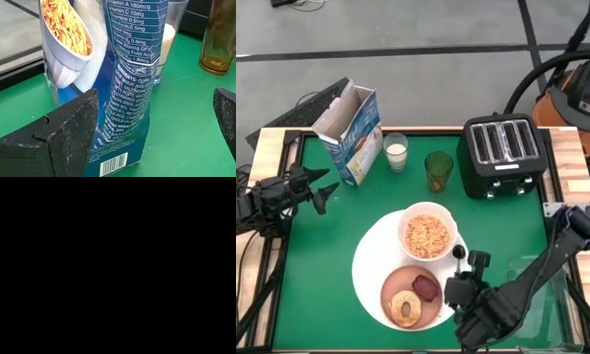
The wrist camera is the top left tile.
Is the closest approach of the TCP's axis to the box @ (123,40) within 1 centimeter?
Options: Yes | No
No
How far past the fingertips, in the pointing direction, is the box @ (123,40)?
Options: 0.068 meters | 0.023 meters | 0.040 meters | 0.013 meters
0.023 meters
